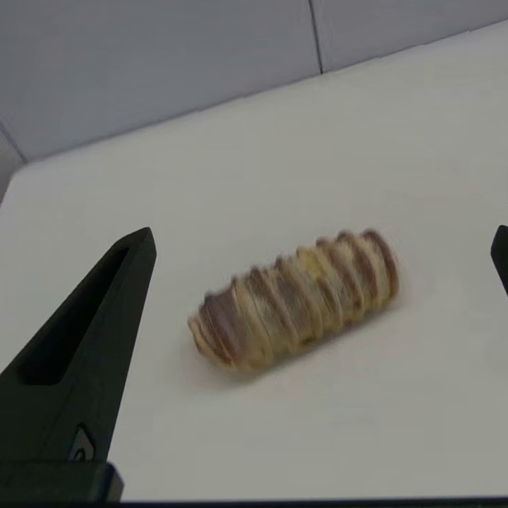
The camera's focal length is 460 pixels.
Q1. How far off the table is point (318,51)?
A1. 3.0 centimetres.

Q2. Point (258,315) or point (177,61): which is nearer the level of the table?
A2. Point (258,315).

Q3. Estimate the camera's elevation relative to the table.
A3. 26.6 centimetres.

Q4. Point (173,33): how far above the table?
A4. 9.7 centimetres.

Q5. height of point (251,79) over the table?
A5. 2.0 centimetres.

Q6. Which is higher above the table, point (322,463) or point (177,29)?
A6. Point (177,29).

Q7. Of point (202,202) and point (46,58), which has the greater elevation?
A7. Point (46,58).

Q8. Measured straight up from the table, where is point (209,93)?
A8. 1.8 centimetres.

